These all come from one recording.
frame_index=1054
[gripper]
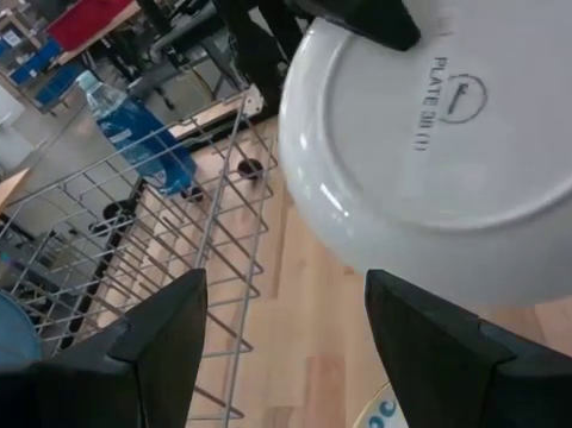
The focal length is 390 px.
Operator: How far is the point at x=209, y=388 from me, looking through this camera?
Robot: Roughly 0.436 m
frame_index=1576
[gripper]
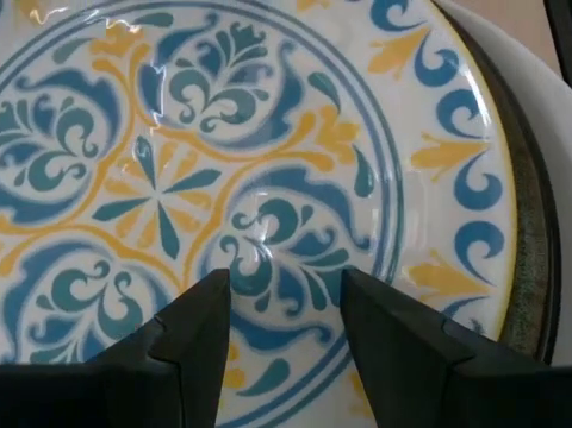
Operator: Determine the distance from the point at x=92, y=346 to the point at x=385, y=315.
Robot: Roughly 0.076 m
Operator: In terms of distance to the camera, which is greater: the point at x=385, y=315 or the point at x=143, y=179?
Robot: The point at x=143, y=179
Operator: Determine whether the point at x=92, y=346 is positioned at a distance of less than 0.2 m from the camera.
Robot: Yes
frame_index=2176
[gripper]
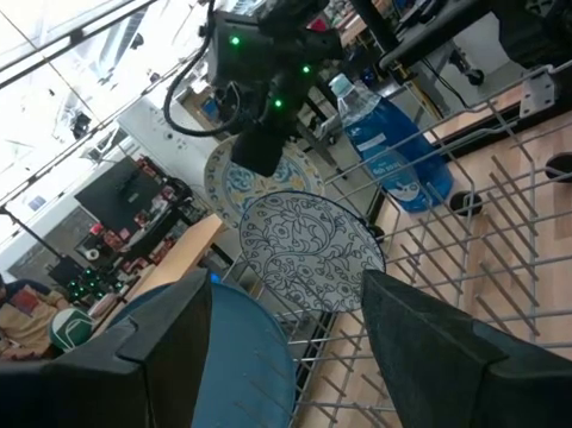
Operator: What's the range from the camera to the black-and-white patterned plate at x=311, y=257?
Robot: Roughly 0.546 m
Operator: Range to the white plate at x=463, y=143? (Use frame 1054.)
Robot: Roughly 0.195 m
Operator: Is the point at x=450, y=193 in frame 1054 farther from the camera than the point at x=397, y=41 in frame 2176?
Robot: No
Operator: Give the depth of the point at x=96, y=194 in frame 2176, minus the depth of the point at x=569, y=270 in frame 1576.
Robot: 2.751 m
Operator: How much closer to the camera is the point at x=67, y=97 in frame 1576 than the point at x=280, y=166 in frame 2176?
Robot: 0.431 m
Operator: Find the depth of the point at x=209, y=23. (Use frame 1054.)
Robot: Roughly 1.100 m
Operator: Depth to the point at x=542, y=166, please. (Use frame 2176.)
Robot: Roughly 0.577 m
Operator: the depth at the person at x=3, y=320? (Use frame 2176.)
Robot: Roughly 2.664 m
